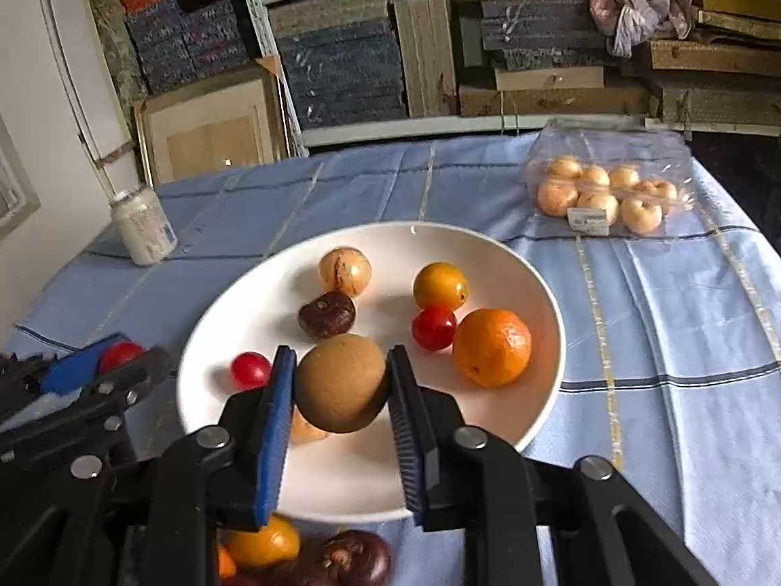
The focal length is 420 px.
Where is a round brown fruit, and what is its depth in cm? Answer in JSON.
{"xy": [341, 383], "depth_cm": 10.8}
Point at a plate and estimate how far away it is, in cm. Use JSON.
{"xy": [546, 298], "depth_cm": 25.0}
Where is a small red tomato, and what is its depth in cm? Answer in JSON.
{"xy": [250, 370], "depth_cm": 26.5}
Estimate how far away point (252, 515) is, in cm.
6.4
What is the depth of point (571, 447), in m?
0.20
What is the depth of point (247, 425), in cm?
8.6
